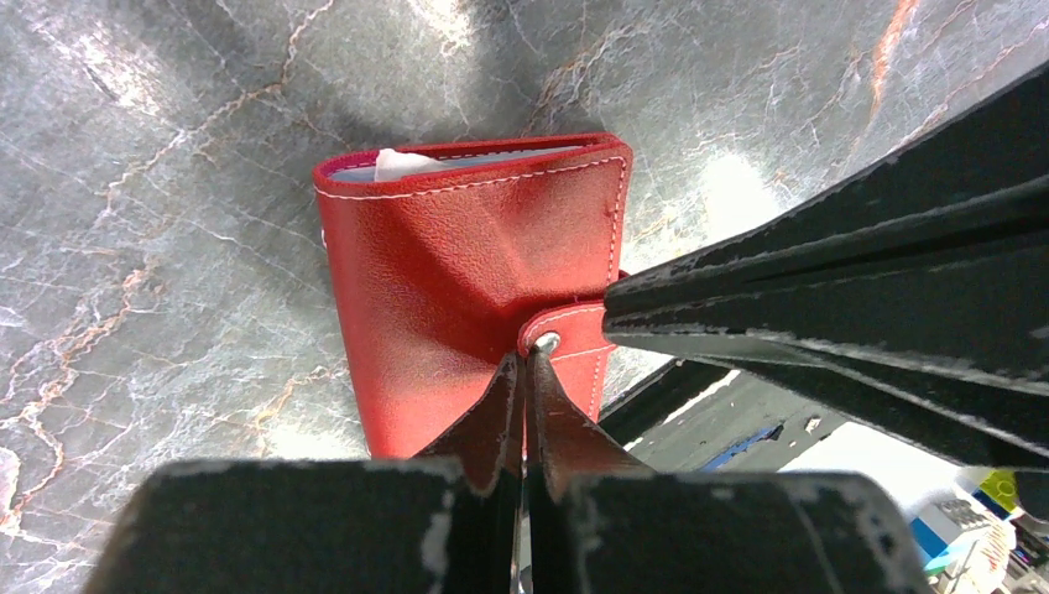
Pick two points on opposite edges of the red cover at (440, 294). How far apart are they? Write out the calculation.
Physical size ≈ 7.3 cm
Edge pixels: (338, 312), (617, 264)
Apparent size = √((617 − 338)² + (312 − 264)²) = 283 px
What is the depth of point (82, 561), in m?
0.15
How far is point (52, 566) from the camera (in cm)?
15.2
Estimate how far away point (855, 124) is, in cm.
17.6
